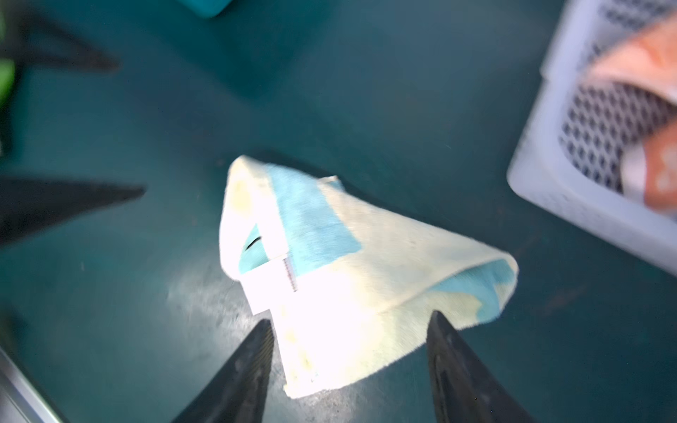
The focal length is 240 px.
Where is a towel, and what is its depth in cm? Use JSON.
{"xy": [351, 272], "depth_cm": 17.8}
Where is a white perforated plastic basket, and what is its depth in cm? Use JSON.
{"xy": [586, 121], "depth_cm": 23.0}
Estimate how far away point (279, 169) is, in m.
0.22
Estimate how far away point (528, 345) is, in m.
0.20
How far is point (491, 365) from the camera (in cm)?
20.2
